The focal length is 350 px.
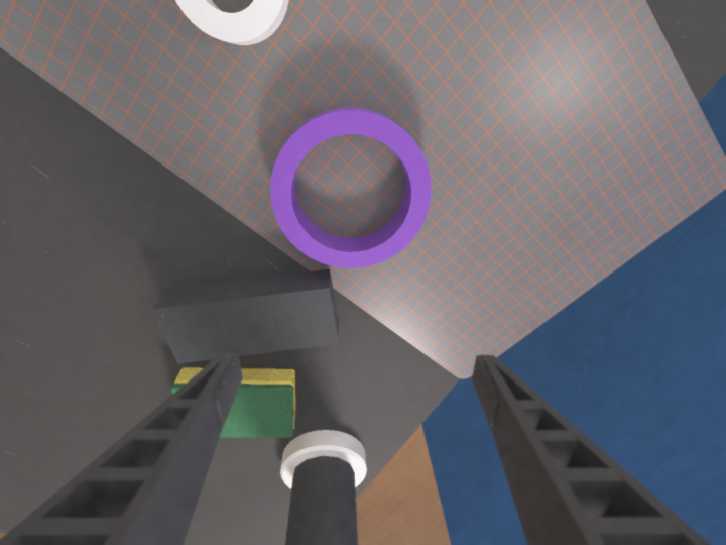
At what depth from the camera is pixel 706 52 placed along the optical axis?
0.217 meters

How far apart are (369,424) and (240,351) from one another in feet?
0.553

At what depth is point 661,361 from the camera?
48.7 cm

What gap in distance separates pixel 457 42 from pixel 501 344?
0.798ft

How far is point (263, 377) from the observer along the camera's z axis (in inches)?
12.09

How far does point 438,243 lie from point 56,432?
0.403 meters

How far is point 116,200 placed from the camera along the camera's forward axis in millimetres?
238

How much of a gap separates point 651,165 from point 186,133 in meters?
0.317

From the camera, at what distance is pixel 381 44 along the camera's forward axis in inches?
8.03

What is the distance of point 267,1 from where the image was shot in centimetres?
17.6

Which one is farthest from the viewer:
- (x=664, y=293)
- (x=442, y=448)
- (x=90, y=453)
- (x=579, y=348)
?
(x=442, y=448)

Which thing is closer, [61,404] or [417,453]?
[61,404]

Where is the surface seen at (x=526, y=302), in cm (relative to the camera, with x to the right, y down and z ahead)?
(14.0, 2.5, 30.1)

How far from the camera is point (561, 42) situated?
209mm

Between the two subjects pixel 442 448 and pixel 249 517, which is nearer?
pixel 249 517

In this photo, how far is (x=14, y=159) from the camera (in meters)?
0.221

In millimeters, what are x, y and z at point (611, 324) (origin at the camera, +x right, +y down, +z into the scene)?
(405, 85, 572)
